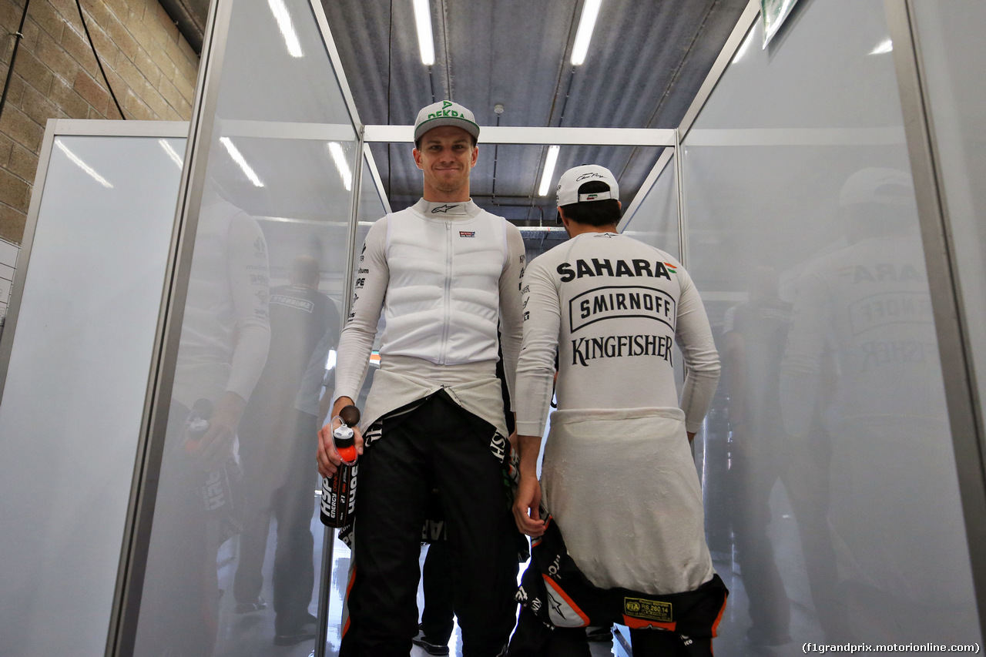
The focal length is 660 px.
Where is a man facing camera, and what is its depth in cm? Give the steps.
Position in the image: (432, 400)
Edge pixels: (404, 653), (444, 101)
Span in the image = sqrt((444 - 404)**2 + (653 - 101)**2) = 553 px
Actual span ~ 150.8 cm
Depth = focal length * actual span / span in the image = 660 * 150.8 / 553 = 180.0 cm
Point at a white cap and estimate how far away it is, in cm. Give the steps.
Position in the image: (444, 118)
Edge pixels: (414, 120), (474, 118)
Span in the image = sqrt((474 - 414)**2 + (120 - 118)**2) = 60 px
Actual span ~ 18.1 cm
Depth = focal length * actual span / span in the image = 660 * 18.1 / 60 = 199.1 cm
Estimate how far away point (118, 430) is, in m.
2.23
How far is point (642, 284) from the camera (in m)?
1.76
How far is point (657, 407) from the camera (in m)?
1.68
